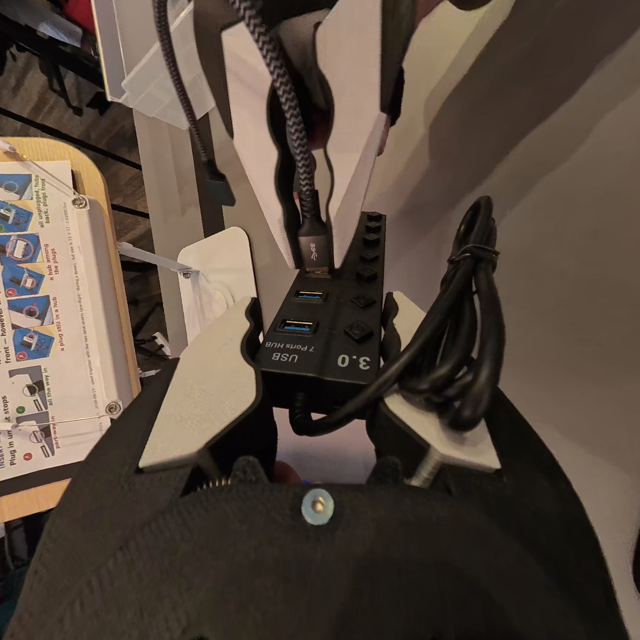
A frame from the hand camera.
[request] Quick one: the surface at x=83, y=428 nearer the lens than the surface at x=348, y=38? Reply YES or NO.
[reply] NO
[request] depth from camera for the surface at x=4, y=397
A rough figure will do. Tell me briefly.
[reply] That's 9 in.
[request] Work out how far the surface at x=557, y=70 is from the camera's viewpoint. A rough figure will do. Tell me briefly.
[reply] Close to 8 in.
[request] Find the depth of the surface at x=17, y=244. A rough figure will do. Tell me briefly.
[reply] The camera is 9 in from the surface at x=17, y=244.
